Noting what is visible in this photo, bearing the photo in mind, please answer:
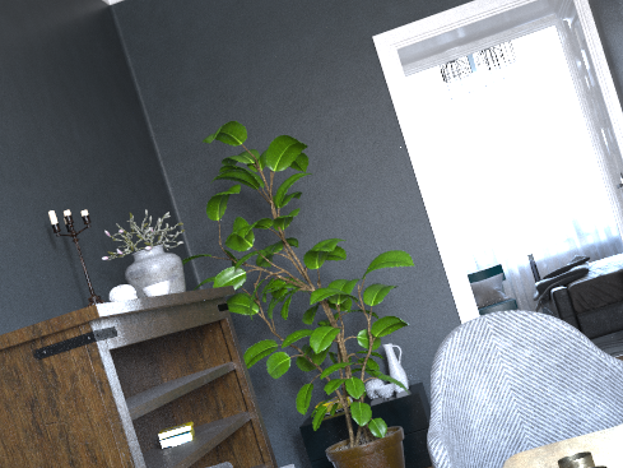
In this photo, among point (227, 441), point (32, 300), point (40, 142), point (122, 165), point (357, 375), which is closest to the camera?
point (32, 300)

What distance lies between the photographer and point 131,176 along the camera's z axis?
5.82m

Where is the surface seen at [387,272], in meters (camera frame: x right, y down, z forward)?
(0.42, 0.22, 6.30)

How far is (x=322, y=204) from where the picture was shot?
6357mm

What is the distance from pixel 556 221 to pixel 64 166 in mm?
6729

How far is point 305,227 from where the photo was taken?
6371 mm

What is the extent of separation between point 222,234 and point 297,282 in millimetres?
1159

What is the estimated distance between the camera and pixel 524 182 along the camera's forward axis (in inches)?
420

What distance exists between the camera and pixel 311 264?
5260 millimetres

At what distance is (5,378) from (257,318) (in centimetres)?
321

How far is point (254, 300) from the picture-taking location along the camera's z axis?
551 centimetres

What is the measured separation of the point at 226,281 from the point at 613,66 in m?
2.34

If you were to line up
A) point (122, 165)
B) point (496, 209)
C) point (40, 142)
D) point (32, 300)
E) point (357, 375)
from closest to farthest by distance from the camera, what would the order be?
point (32, 300) → point (40, 142) → point (122, 165) → point (357, 375) → point (496, 209)

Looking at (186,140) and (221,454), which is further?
(186,140)

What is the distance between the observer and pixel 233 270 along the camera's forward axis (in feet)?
17.5

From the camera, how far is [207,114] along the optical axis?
6.45 meters

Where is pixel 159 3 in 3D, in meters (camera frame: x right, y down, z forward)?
(-0.86, -1.30, 6.50)

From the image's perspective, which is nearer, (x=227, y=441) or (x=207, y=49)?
(x=227, y=441)

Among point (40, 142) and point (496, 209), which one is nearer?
point (40, 142)

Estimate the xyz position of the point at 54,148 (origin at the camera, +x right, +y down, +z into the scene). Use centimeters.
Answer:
(-108, -36, 476)

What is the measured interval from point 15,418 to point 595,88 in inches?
185

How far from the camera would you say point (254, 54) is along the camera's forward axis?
21.1 ft

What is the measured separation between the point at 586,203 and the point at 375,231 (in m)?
4.78
